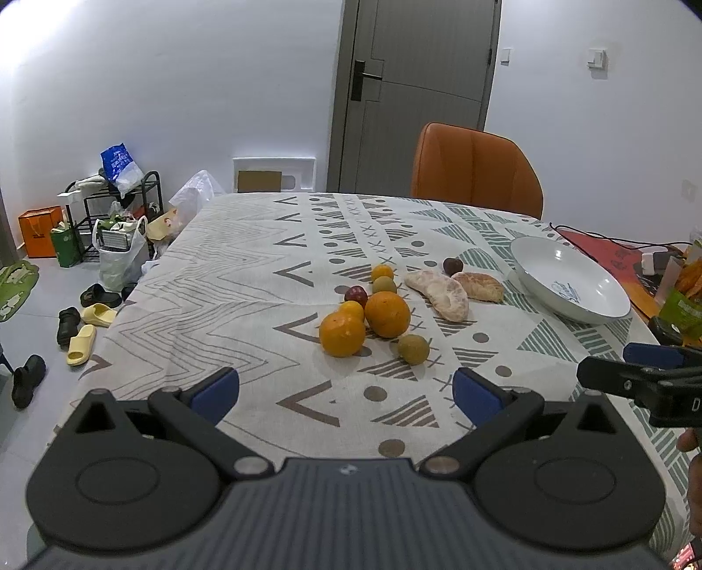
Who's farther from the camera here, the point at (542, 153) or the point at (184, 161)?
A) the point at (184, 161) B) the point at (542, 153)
A) the point at (184, 161)
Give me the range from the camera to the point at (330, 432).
0.2m.
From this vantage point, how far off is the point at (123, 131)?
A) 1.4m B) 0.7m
A) 1.4m
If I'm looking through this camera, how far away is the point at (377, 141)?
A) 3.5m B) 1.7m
B) 1.7m
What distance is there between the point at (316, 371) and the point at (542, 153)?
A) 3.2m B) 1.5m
B) 1.5m
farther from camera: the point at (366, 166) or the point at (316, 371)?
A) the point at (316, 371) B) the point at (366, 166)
B) the point at (366, 166)
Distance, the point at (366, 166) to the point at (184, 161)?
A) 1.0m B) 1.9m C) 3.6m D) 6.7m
A) 1.0m
